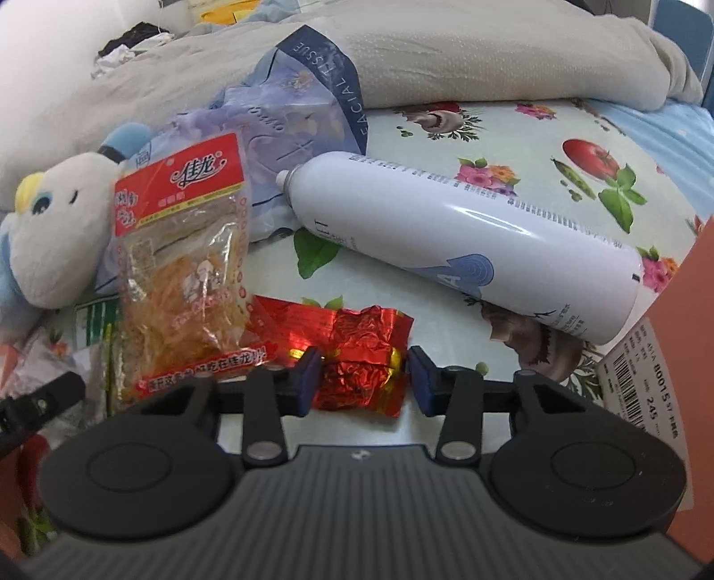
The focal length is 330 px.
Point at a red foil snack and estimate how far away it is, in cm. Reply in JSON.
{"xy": [363, 347], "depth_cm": 13.9}
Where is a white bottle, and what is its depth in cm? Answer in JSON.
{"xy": [519, 256], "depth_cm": 14.8}
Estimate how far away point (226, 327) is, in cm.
16.6
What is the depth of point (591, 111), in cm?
33.0
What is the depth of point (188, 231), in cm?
18.5
